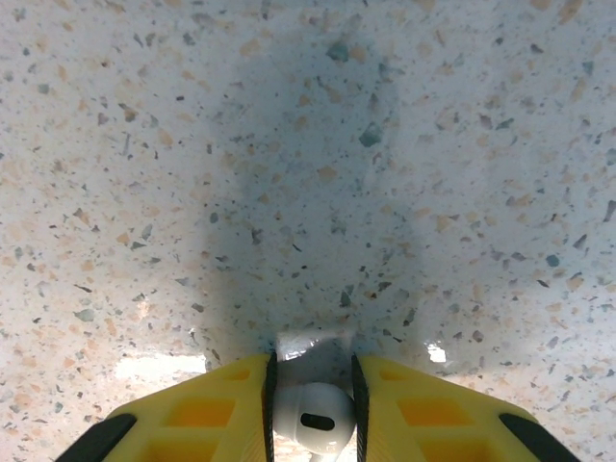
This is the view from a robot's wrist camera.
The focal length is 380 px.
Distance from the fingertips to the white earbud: 0.5 inches.
